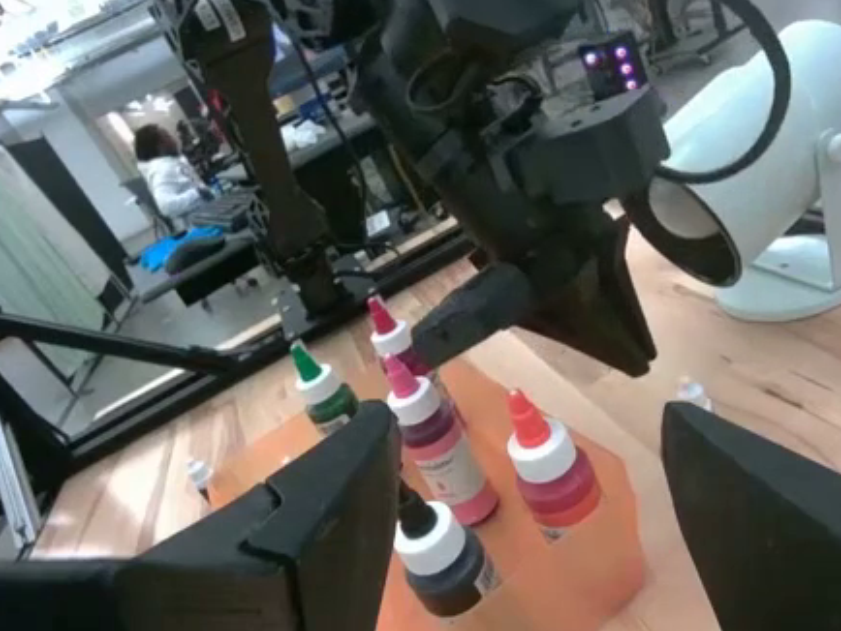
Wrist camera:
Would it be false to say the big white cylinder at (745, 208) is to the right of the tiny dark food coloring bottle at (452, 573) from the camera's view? no
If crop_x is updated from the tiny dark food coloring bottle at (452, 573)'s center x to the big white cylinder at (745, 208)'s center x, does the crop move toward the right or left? right
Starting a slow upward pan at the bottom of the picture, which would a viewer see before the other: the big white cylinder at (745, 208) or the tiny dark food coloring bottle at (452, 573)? the tiny dark food coloring bottle
